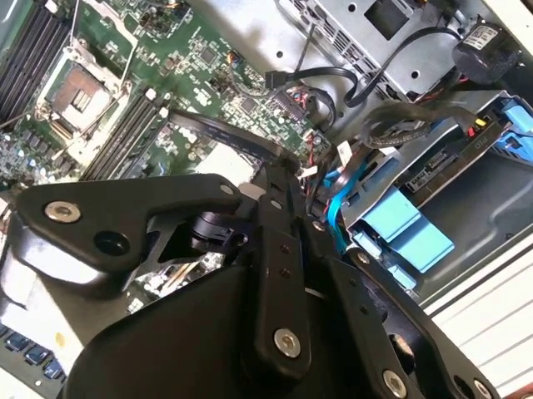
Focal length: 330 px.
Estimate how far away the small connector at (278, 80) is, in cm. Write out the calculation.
Real span ~ 2.0 cm
Endpoints: (265, 80), (287, 80)
Span in the image = 287 - 265 = 22 px
Distance = focal length * real span / span in the image = 330 * 2.0 / 22 = 30.0 cm
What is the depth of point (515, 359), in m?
0.388
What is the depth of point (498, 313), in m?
0.372
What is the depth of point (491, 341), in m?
0.384
